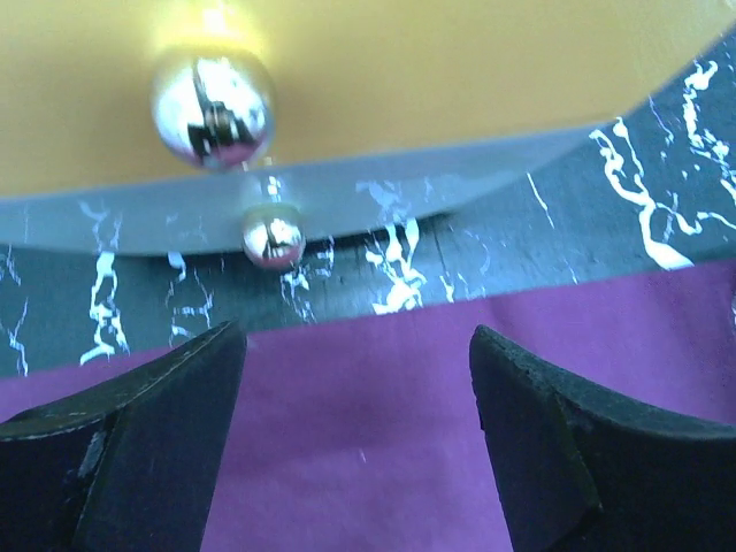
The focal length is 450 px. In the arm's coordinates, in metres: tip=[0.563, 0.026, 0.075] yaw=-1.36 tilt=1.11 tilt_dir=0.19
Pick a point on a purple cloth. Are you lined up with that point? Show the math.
Purple cloth: at (357, 451)
Where the gripper would land if lowered vertically: (349, 349)
Gap right in the image ≈ 0.003 m
Gap up in the image ≈ -0.044 m
Image right, in the arm's axes = (cos(yaw), sin(yaw)) = (cos(-1.36), sin(-1.36)) = (0.209, -0.978)
Image up, in the arm's axes = (-sin(yaw), cos(yaw)) = (0.978, 0.209)
Move = gap right * image right + gap up * image up = 0.003 * (0.209, -0.978) + (-0.044) * (0.978, 0.209) = (-0.042, -0.012) m
Target = tip + move = (0.563, 0.026) + (-0.042, -0.012) = (0.521, 0.014) m
Length of the move = sqrt((-0.042)^2 + (-0.012)^2) = 0.044 m
Lined up (within 0.02 m)? 0.044 >= 0.02, so no
